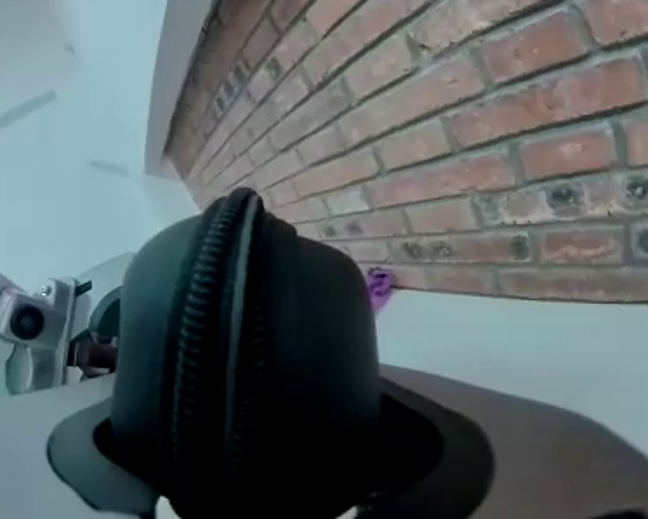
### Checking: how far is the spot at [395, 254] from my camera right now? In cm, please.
51.9cm or so.

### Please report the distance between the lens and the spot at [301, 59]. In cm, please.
I'd estimate 36.8cm.

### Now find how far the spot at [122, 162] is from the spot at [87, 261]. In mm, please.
approx 564mm

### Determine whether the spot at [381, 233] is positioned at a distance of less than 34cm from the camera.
no

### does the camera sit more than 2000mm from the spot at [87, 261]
no

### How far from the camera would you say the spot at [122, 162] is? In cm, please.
Looks like 100.8cm.

